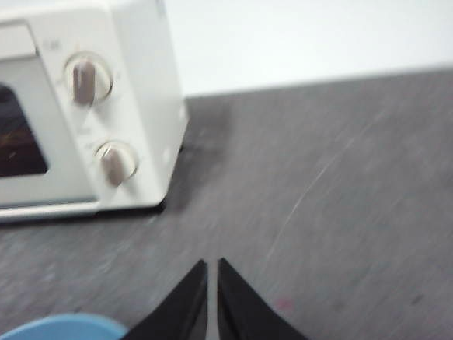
Which side border of the image, right or left, has more space between it and the cream-white Toshiba oven located at [72, 120]? Answer: right
If the cream-white Toshiba oven located at [72, 120] slid straight toward the gripper, which way would it move across this image, left or right? Answer: right
